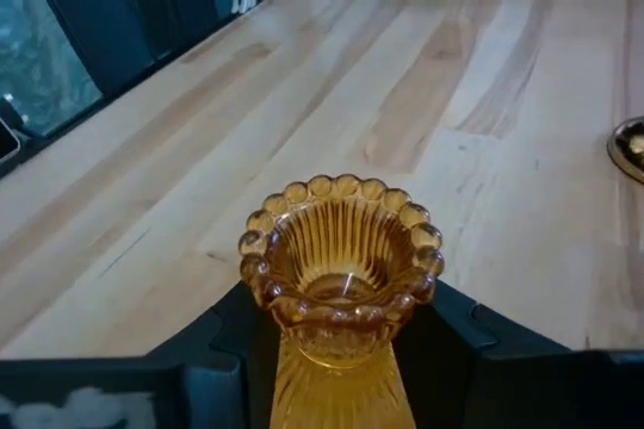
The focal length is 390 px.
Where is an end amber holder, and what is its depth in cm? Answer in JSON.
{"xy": [342, 266], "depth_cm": 9.7}
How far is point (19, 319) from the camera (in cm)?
18.7
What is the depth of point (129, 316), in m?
0.179
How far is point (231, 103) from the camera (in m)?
0.308
